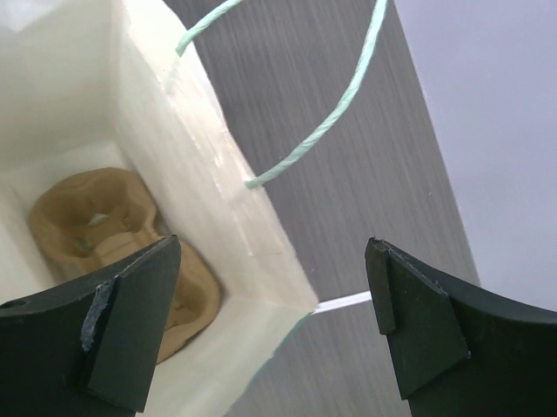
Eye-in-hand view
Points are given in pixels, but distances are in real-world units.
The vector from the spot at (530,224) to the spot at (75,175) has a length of 21.8 inches.
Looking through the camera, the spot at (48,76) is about 9.7 inches away.
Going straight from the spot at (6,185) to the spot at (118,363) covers 14.2 inches.
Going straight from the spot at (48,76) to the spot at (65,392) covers 9.9 inches.
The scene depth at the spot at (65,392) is 2.9 inches.
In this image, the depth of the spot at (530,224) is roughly 17.4 inches.
